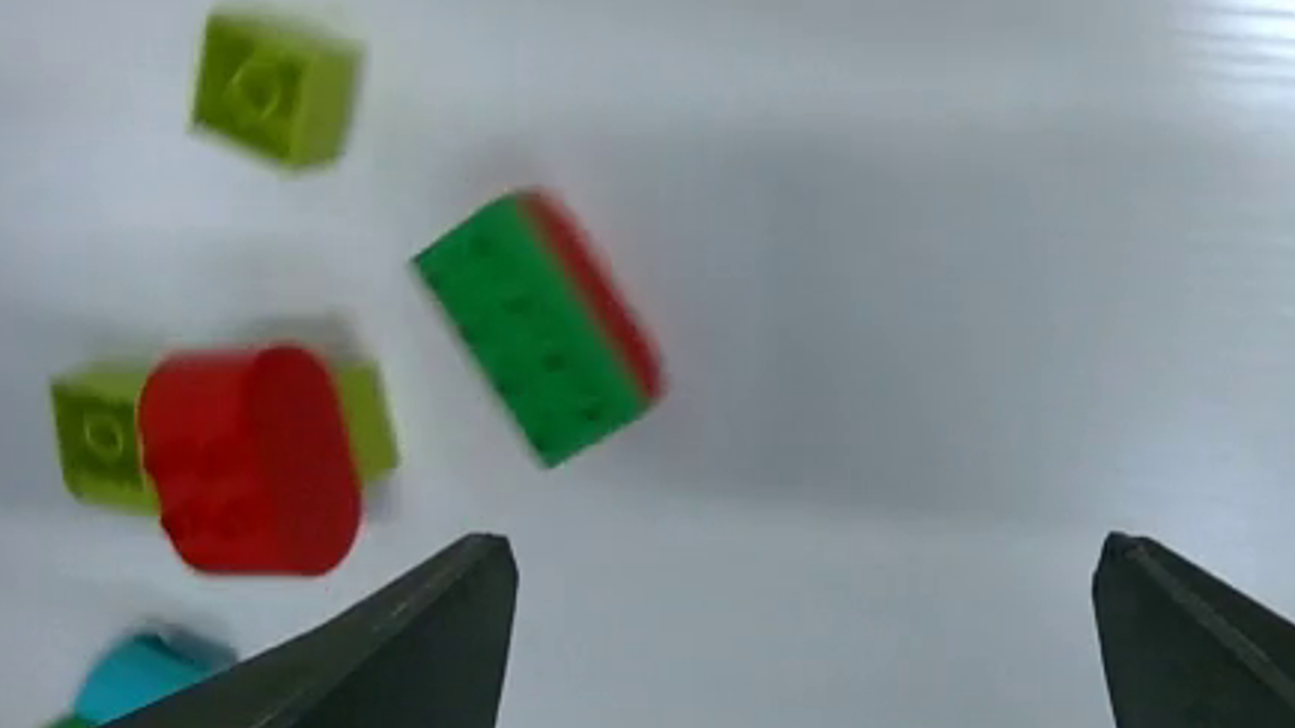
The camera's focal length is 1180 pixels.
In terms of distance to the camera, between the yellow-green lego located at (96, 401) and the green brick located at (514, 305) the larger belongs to the yellow-green lego.
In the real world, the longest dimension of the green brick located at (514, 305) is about 6.0 cm.
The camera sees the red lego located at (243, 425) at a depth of 28.5 cm.
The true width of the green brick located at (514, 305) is 3.1 cm.
